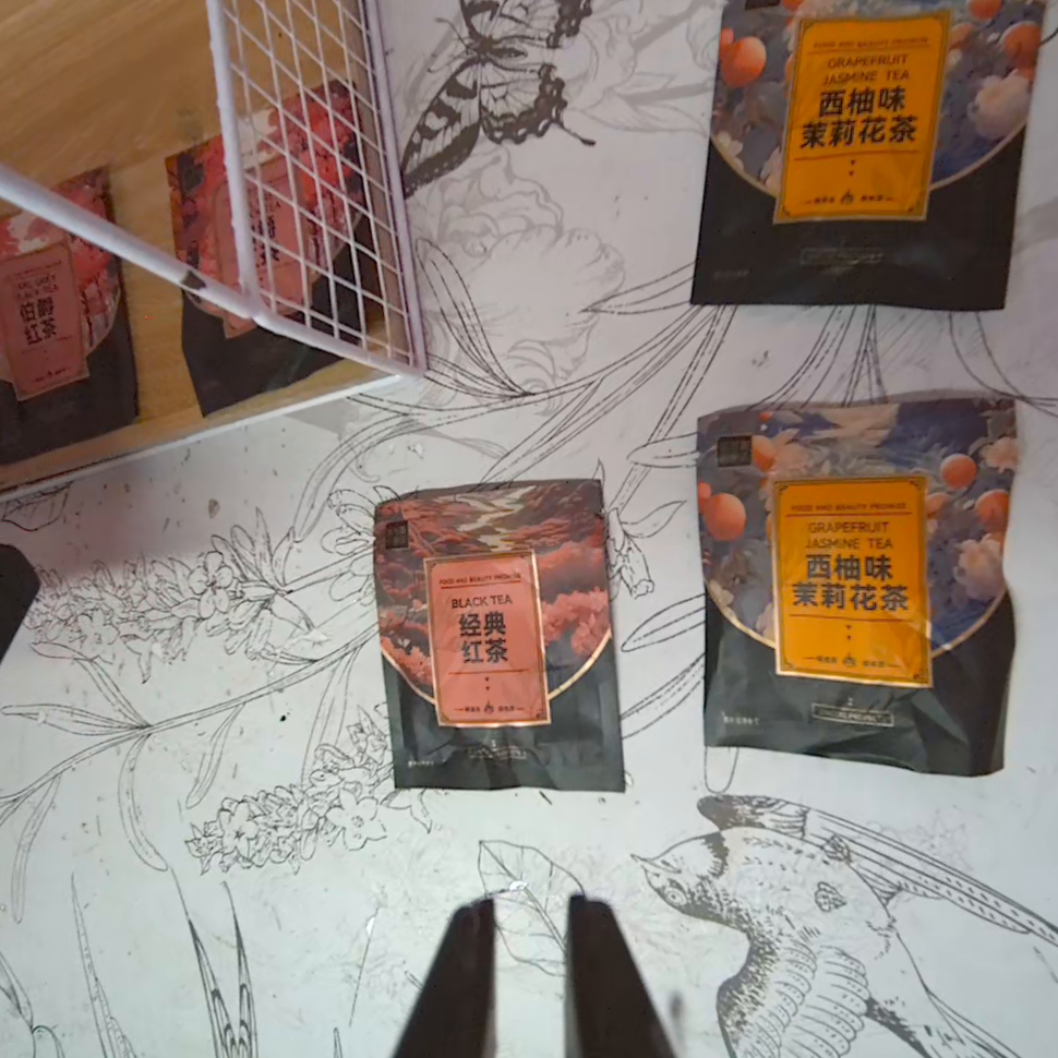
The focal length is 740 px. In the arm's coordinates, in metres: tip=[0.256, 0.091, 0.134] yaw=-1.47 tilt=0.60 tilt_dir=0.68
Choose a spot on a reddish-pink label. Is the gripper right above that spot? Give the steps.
Reddish-pink label: at (483, 590)
Going straight down, the gripper lands at: (684, 731)
Offset right in the image ≈ -0.062 m
Offset up in the image ≈ 0.037 m
Image right, in the arm's axes = (cos(yaw), sin(yaw)) = (cos(-1.47), sin(-1.47)) = (0.101, -0.995)
Image up, in the arm's axes = (-sin(yaw), cos(yaw)) = (0.995, 0.101)
Move = offset right × image right + offset up × image up = -0.062 × (0.101, -0.995) + 0.037 × (0.995, 0.101) = (0.031, 0.065) m
Target = tip + move = (0.256, 0.091) + (0.031, 0.065) = (0.287, 0.156) m
Distance to move = √(0.031² + 0.065²) = 0.072 m
Lined up (within 0.02 m)? 0.072 ≥ 0.02, so no
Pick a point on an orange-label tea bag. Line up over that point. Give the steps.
Orange-label tea bag: at (846, 527)
Going straight down, the gripper lands at: (684, 731)
Offset right in the image ≈ 0.044 m
Offset up in the image ≈ 0.056 m
Image right, in the arm's axes = (cos(yaw), sin(yaw)) = (cos(-1.47), sin(-1.47)) = (0.101, -0.995)
Image up, in the arm's axes = (-sin(yaw), cos(yaw)) = (0.995, 0.101)
Move = offset right × image right + offset up × image up = 0.044 × (0.101, -0.995) + 0.056 × (0.995, 0.101) = (0.060, -0.038) m
Target = tip + move = (0.256, 0.091) + (0.060, -0.038) = (0.316, 0.053) m
Distance to move = √(0.060² + (-0.038)²) = 0.071 m
Already lined up (within 0.02 m)? 0.071 ≥ 0.02, so no
